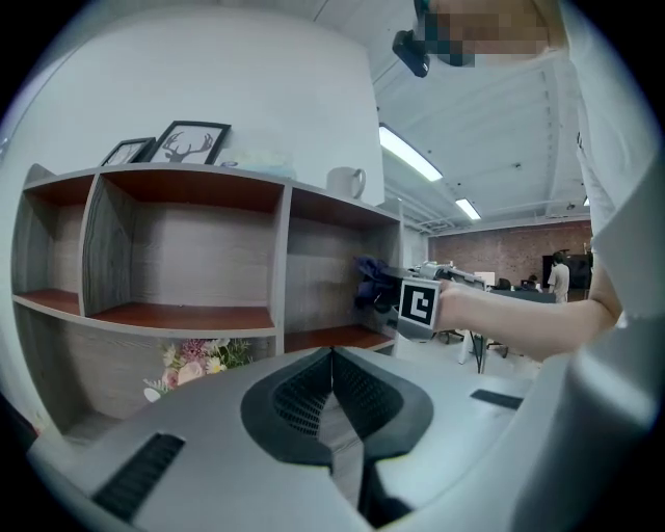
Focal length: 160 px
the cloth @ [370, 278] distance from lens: 31.5 cm
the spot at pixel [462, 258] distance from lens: 380.5 cm
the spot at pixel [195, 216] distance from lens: 24.7 cm
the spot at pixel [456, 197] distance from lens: 273.6 cm
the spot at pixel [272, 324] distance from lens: 21.7 cm
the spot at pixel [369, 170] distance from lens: 47.8 cm
